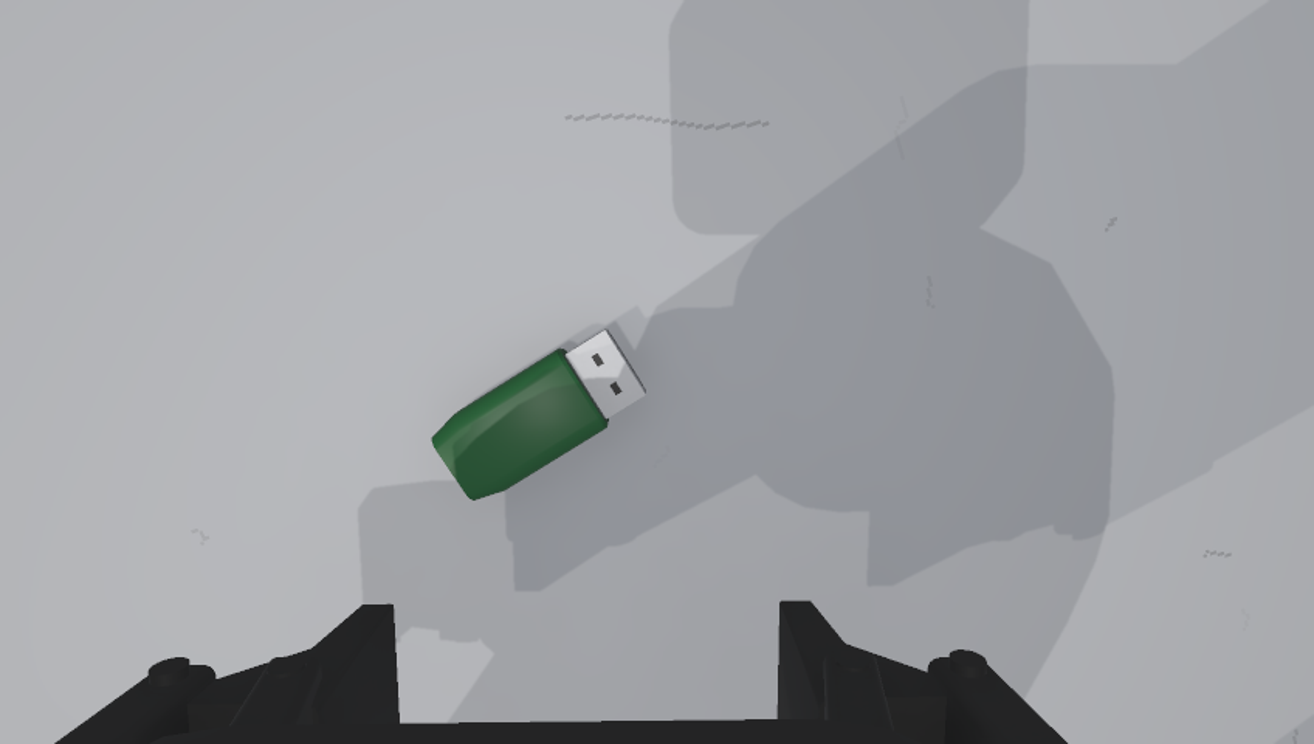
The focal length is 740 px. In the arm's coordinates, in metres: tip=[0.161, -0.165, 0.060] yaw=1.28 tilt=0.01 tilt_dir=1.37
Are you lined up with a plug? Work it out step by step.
Plug: at (536, 416)
Where the gripper would land: (597, 600)
Gap right in the image ≈ -0.010 m
Gap up in the image ≈ 0.039 m
Image right, in the arm's axes = (cos(yaw), sin(yaw)) = (cos(1.28), sin(1.28)) = (0.287, 0.958)
Image up, in the arm's axes = (-sin(yaw), cos(yaw)) = (-0.958, 0.287)
Move = gap right * image right + gap up * image up = -0.010 * (0.287, 0.958) + 0.039 * (-0.958, 0.287) = (-0.040, 0.002) m
Target = tip + move = (0.161, -0.165) + (-0.040, 0.002) = (0.121, -0.163) m
Length of the move = sqrt((-0.040)^2 + 0.002^2) = 0.040 m
Lined up (within 0.02 m)? 0.040 >= 0.02, so no
